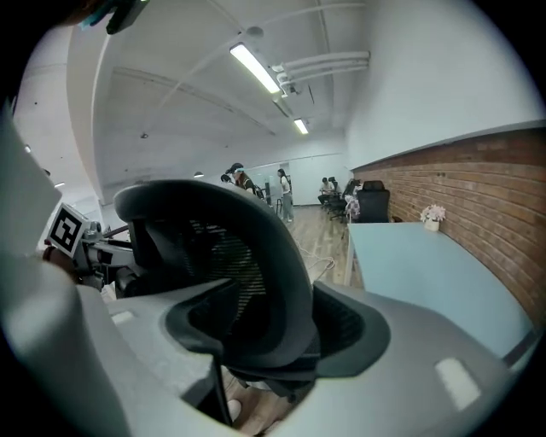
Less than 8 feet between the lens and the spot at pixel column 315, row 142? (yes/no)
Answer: no
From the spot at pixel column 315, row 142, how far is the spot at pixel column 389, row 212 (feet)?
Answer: 15.3
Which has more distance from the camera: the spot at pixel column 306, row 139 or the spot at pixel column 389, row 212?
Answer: spot at pixel column 306, row 139
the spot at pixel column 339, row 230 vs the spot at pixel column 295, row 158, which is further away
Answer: spot at pixel column 295, row 158
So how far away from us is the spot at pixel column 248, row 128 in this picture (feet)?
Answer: 14.4
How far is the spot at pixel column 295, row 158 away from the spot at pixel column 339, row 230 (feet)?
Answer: 13.3
